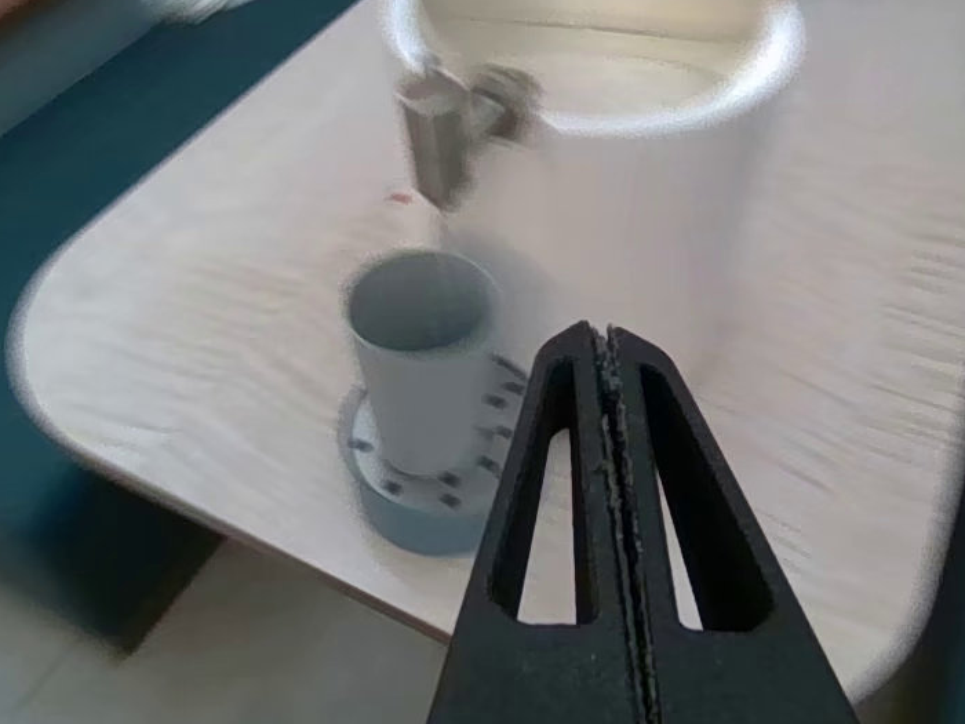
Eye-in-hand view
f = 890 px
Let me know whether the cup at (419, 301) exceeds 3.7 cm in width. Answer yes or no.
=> Yes
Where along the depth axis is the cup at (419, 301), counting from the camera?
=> The depth is 47.0 cm.
